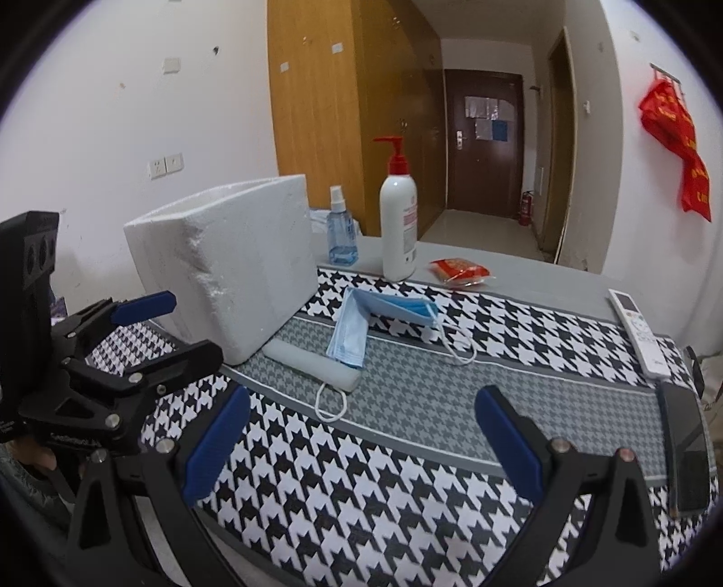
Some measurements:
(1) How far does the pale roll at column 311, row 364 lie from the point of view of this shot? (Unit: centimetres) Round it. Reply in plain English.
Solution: I'd estimate 24 centimeters.
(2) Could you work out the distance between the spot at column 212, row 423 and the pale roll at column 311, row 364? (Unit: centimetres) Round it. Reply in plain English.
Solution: Estimated: 17 centimeters.
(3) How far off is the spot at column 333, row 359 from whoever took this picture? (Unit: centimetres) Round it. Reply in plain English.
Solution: Looks like 25 centimeters.
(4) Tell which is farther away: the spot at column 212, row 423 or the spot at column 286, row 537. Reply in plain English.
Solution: I think the spot at column 286, row 537.
